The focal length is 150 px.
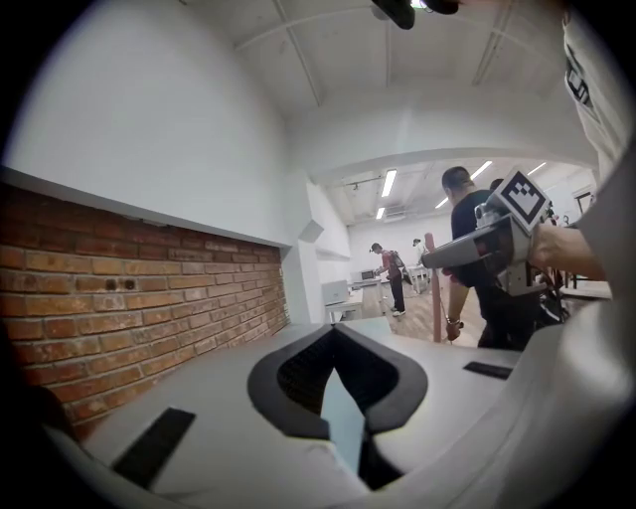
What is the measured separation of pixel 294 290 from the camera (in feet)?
4.044

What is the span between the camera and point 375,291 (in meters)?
4.968

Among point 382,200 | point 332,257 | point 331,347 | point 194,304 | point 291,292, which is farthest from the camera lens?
point 382,200

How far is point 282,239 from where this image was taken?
114.2 centimetres

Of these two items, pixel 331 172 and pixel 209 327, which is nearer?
pixel 209 327

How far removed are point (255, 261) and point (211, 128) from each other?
83.7 centimetres

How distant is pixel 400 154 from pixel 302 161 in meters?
0.967

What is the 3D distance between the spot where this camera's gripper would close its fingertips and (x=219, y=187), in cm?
78.6

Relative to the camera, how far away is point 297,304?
121.1 cm

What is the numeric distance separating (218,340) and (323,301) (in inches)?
43.45

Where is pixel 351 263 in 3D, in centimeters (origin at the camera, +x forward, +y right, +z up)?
(483.5, 84.8, -44.2)

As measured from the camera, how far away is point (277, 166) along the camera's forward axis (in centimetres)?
121.5

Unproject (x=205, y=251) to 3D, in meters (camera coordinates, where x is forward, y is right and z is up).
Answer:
(0.614, -0.584, -0.003)

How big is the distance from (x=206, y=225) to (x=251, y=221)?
313 mm

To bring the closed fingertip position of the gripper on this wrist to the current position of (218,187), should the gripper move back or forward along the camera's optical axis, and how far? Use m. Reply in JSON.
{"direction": "forward", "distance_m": 0.475}

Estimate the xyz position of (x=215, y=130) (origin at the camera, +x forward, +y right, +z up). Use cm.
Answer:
(54.4, -57.0, 62.1)

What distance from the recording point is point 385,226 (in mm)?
4663

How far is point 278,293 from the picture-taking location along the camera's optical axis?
115.5 cm

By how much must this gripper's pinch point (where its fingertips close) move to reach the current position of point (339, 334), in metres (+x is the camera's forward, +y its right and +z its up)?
(-0.013, 0.002, -0.006)

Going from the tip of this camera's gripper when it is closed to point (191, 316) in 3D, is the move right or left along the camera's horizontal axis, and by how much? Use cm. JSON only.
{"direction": "left", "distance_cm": 57.1}

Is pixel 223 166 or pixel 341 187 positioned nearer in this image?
pixel 223 166

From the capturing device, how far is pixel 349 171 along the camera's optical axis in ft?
4.640

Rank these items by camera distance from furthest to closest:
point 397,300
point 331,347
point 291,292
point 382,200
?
point 382,200 → point 397,300 → point 291,292 → point 331,347

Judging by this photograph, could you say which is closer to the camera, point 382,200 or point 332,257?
point 332,257

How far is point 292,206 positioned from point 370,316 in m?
2.699

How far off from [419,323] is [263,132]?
3.131 metres

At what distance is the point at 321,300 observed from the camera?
1.500 m
